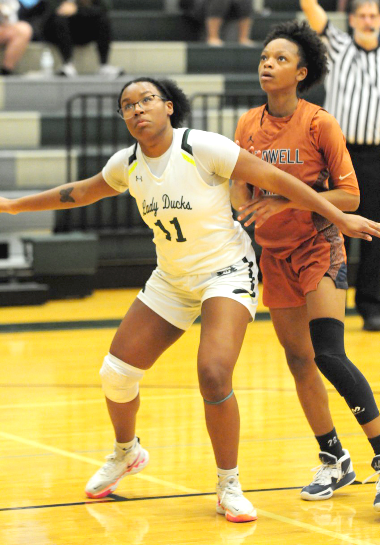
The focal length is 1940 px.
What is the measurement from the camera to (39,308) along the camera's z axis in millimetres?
15539

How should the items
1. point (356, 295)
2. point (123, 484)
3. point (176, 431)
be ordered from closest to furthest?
1. point (123, 484)
2. point (176, 431)
3. point (356, 295)

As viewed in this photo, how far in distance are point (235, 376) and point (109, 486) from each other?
12.7 feet

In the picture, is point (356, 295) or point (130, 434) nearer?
point (130, 434)

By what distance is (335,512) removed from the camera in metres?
6.74

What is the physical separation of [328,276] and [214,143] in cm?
62

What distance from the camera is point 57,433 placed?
884 centimetres

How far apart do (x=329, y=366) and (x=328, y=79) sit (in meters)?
6.78

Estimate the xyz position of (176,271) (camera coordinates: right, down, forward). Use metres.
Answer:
(-0.05, 0.00, 6.93)

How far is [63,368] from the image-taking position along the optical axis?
11531 mm

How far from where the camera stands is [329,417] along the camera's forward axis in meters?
7.25

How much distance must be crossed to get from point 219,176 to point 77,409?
121 inches

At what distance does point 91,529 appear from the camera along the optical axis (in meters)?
6.43

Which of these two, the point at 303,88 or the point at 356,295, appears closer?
the point at 303,88

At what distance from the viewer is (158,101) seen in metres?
6.87

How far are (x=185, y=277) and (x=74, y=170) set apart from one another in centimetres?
1137

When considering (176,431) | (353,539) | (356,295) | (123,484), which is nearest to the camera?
(353,539)

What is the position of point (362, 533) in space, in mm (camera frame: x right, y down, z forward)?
(561, 847, 6305)

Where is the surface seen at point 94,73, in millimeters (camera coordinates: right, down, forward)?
(-1060, -2205, 21469)

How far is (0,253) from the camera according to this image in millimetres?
16312

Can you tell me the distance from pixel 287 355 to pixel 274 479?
0.54 meters

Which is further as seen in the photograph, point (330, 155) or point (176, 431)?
point (176, 431)

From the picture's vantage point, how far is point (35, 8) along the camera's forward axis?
70.4 feet
